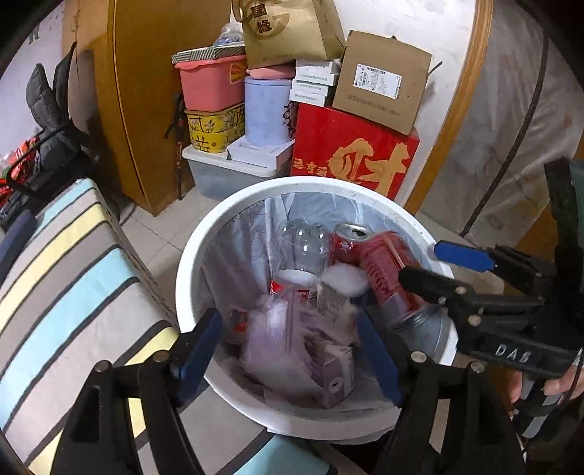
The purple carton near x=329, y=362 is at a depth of 0.159 m.
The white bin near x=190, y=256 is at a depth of 0.158 m.
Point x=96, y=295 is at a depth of 0.137 m.
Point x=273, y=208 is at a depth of 0.237 m.
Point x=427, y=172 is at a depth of 0.691 m.
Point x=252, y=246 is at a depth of 0.242 m.
